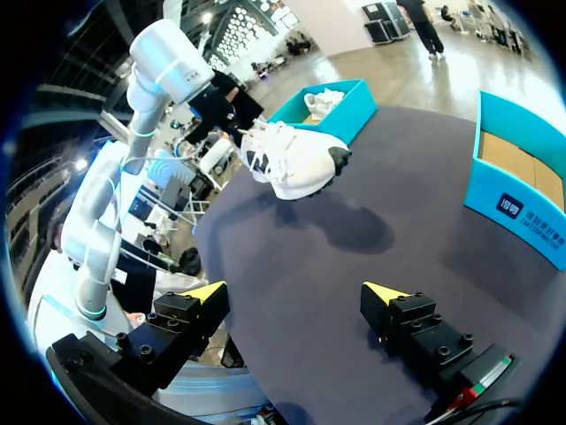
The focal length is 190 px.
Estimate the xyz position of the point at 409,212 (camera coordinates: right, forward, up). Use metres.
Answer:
(0.256, 0.361, 0.011)

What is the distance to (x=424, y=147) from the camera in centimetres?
40.2

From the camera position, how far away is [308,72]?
398.4 cm

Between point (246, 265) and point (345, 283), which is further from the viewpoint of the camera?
point (246, 265)

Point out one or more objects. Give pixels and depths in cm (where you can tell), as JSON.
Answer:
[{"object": "sneaker", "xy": [297, 159], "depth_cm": 24.0}, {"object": "teal box", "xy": [522, 204]}]

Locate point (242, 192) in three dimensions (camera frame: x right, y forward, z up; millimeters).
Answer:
(-240, 821, 115)

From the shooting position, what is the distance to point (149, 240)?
2.89 metres

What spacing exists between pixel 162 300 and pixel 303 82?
4.79 metres

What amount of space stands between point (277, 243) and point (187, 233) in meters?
3.41

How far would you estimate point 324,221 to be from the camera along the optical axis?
487 millimetres

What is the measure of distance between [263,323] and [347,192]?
0.42m

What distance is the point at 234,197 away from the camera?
850 millimetres

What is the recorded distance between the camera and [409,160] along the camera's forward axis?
0.42 m

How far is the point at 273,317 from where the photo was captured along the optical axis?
425 millimetres

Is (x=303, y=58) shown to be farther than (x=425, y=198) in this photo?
Yes

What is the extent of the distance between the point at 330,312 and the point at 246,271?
1.020 ft

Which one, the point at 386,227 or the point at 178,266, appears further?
the point at 178,266

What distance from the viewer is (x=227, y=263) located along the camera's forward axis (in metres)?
0.64
